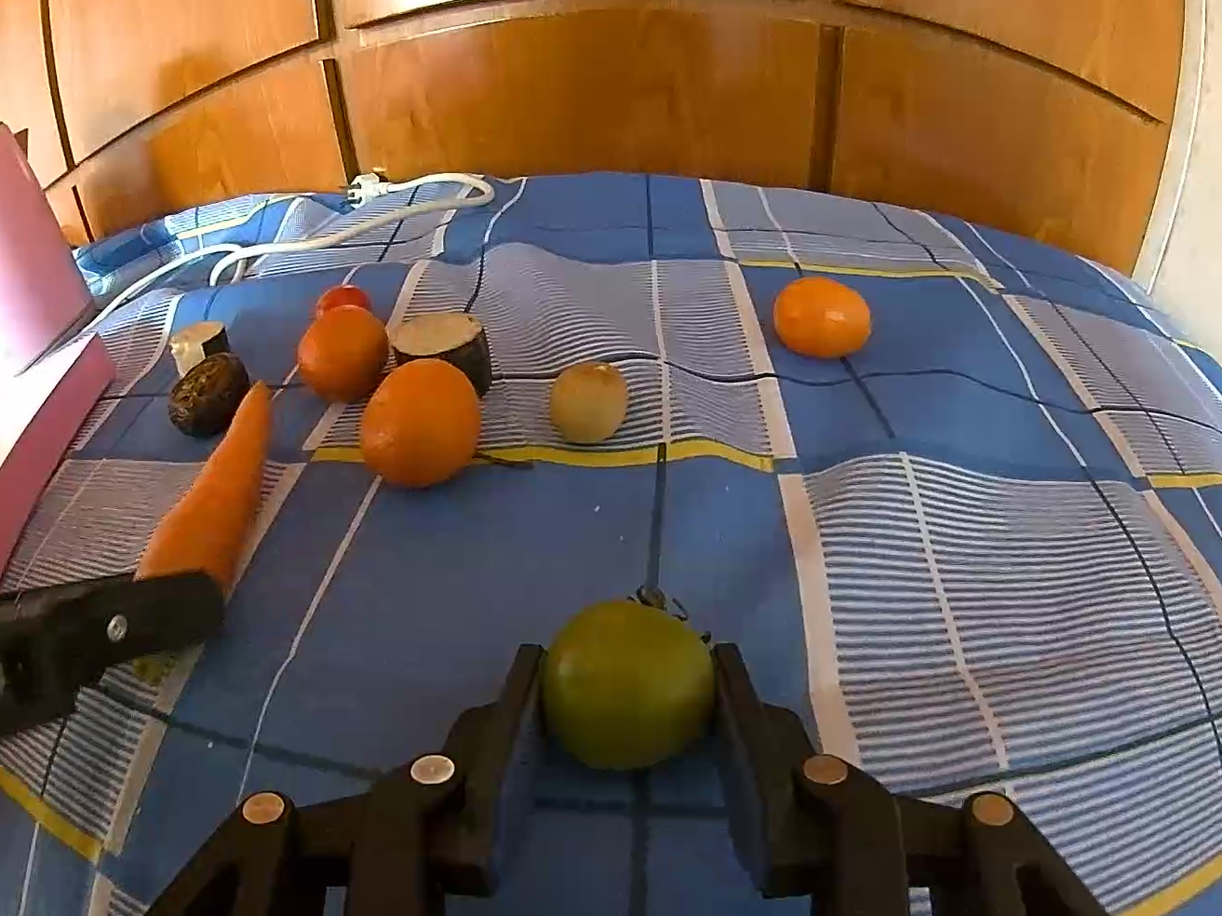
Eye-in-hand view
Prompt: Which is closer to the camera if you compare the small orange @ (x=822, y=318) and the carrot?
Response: The carrot

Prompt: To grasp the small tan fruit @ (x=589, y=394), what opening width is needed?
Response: 24 millimeters

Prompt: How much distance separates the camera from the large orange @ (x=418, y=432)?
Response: 155 millimeters

